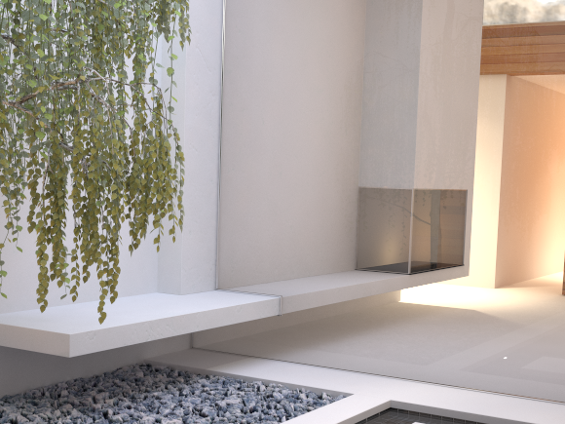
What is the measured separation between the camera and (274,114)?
497cm

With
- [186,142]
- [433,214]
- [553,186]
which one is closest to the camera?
[553,186]

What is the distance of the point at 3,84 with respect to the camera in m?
2.87

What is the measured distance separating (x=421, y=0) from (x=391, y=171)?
3.00ft

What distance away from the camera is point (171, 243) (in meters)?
5.06

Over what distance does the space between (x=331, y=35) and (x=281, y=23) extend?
37cm

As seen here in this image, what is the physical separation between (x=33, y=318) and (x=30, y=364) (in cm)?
39

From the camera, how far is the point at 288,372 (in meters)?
4.67

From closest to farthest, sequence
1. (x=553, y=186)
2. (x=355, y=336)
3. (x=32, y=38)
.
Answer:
(x=32, y=38) < (x=553, y=186) < (x=355, y=336)

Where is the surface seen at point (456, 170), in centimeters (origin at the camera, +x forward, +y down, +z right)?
(424, -22, 90)

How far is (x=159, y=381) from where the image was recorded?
4.65 m

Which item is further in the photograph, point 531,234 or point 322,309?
point 322,309

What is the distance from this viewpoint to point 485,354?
163 inches

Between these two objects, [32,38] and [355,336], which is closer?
[32,38]

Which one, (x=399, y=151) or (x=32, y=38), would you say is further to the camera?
(x=399, y=151)

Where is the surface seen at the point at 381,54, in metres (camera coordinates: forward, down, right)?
(4.52, -0.86, 0.52)

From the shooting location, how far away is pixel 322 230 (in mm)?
4763

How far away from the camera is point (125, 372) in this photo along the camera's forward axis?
4.82 m

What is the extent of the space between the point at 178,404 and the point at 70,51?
1897 millimetres

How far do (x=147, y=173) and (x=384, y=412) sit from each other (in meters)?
1.84

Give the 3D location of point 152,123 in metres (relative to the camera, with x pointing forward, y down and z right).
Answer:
(2.89, -0.29, -0.42)

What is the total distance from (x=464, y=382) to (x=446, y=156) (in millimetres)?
1208

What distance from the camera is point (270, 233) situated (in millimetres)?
4994
